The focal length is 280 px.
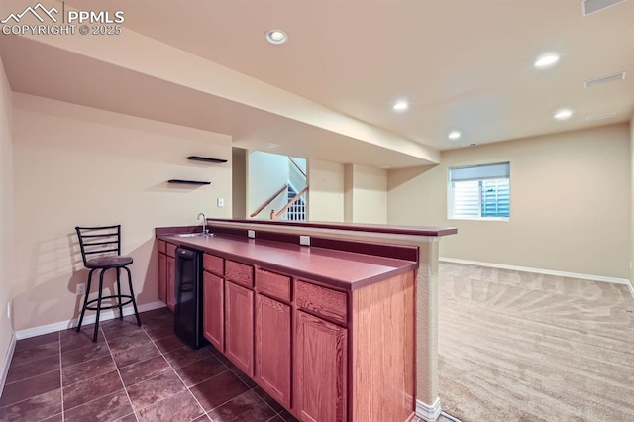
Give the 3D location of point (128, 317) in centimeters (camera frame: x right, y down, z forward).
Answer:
(-217, 123, 322)

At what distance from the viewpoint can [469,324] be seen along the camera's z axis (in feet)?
9.86

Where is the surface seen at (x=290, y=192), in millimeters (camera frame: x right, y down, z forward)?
(-772, -539, 8234)

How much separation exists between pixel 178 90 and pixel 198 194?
165 cm

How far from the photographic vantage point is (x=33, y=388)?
1.94 m

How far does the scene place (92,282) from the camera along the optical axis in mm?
3086

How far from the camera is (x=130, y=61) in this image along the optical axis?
2.22 metres

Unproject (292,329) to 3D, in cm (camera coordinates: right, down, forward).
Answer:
(-13, 66, 155)

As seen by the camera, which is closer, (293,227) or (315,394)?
(315,394)

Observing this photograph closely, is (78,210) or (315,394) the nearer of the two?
(315,394)

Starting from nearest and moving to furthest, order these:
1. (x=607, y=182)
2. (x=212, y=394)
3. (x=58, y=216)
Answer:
(x=212, y=394)
(x=58, y=216)
(x=607, y=182)

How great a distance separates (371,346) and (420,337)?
0.48m

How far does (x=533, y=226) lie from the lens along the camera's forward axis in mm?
5395

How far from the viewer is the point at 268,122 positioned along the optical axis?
3.51m

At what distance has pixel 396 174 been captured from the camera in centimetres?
757

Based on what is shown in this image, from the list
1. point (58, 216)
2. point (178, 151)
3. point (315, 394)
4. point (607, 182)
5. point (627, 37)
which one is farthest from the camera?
point (607, 182)

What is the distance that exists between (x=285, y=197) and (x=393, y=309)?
6.71 m

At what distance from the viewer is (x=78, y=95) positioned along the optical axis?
8.97 feet

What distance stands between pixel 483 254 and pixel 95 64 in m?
6.85

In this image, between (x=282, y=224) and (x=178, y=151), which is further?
(x=178, y=151)

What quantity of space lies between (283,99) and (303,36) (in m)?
1.06

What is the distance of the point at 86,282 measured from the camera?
9.98 ft

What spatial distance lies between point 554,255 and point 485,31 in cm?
478
